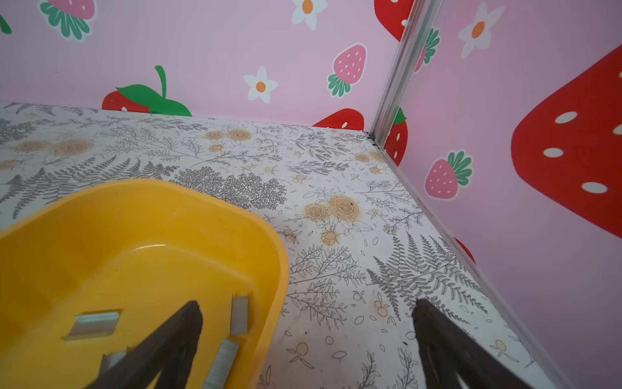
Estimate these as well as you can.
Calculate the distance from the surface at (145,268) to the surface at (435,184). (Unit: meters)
0.410
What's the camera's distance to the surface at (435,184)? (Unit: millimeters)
375
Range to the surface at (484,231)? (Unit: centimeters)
29.4
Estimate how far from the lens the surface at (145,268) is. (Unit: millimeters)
179
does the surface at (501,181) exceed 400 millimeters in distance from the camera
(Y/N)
N
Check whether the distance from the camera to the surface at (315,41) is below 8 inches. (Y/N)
N
